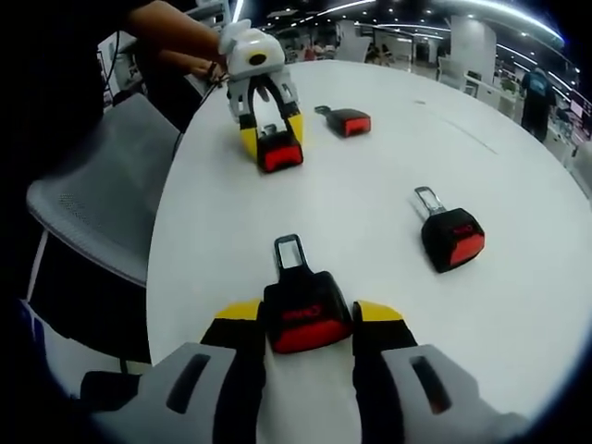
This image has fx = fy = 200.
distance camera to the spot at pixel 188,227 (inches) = 8.1
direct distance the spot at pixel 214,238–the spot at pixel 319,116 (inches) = 12.5
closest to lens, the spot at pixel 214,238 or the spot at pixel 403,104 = spot at pixel 214,238
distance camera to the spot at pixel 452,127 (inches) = 11.9
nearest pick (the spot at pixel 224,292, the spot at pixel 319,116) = spot at pixel 224,292
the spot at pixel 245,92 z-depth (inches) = 9.0
